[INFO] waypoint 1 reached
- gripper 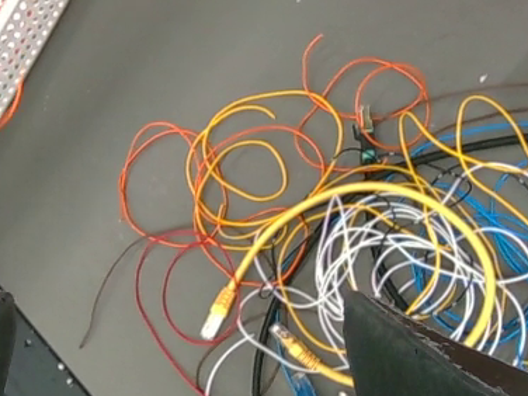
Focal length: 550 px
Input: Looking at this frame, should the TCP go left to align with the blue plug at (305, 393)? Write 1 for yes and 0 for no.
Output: 0
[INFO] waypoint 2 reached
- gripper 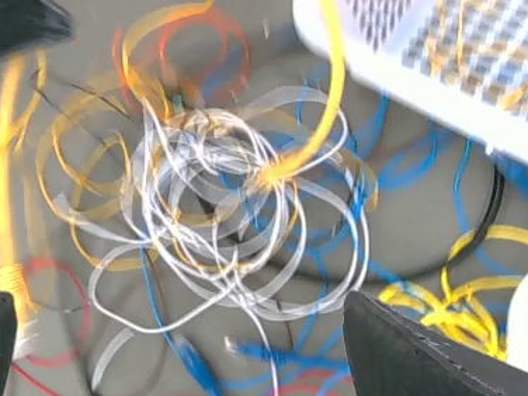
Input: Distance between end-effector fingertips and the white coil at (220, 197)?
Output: Roughly 279 millimeters.
